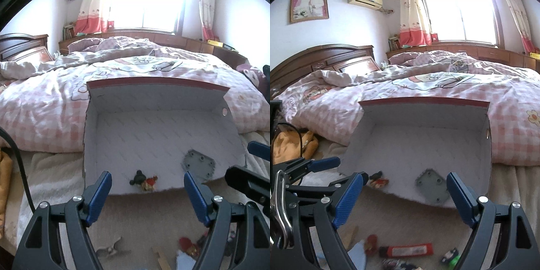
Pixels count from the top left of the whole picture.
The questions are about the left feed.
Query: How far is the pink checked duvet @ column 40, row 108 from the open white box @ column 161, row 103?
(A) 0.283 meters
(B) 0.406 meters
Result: A
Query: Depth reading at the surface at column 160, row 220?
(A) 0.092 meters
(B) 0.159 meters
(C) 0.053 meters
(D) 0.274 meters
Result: B
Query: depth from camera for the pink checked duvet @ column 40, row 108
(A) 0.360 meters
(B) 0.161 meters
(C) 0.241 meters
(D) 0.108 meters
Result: C
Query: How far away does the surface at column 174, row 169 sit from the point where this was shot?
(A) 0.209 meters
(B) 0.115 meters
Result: A
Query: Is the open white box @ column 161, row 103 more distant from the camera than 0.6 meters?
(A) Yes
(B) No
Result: B
